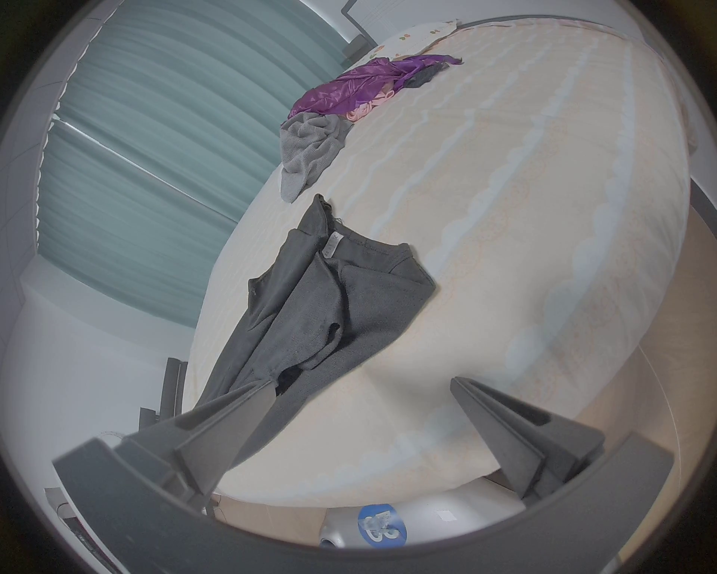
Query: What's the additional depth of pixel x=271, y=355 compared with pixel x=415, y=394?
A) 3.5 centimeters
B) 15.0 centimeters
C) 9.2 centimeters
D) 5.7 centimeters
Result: C
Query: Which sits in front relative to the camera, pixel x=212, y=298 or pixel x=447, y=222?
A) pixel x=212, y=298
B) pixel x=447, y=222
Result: B
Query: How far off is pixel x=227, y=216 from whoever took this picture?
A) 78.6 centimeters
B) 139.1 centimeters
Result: B
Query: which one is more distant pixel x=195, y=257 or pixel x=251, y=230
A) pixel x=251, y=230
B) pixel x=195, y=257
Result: B
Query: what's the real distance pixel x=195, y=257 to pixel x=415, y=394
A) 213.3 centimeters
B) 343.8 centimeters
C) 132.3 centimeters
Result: A
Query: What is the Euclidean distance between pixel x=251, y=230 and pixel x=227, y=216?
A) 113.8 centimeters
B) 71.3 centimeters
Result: A
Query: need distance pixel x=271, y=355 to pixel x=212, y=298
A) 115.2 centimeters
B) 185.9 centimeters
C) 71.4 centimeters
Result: C
